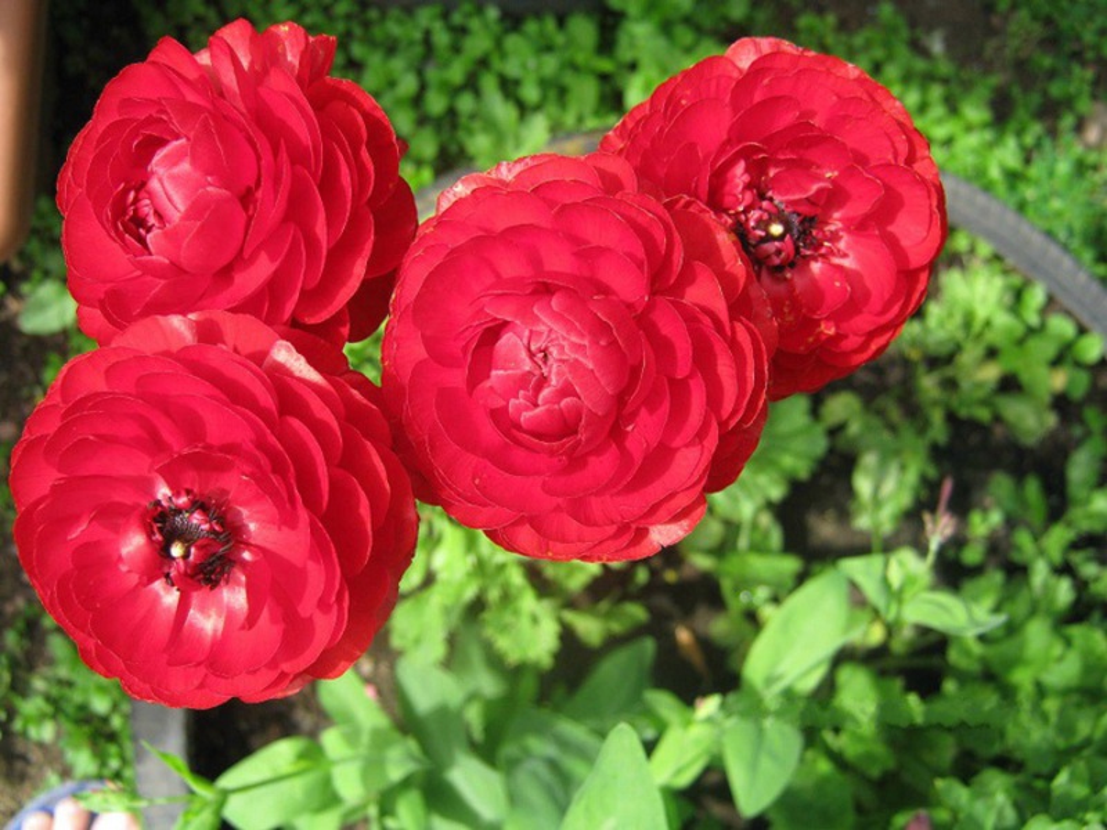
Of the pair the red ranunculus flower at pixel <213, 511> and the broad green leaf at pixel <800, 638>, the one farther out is the broad green leaf.
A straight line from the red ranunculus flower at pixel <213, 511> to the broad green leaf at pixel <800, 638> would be 7.9 in long.
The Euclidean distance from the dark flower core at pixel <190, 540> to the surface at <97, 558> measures 0.8 in.
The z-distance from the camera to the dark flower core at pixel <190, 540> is 12.5 in.
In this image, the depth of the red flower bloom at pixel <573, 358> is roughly 11.8 in.
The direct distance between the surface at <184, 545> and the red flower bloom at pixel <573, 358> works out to 3.4 in.
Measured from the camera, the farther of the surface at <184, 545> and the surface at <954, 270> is the surface at <954, 270>.
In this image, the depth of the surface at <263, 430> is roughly 11.8 in.
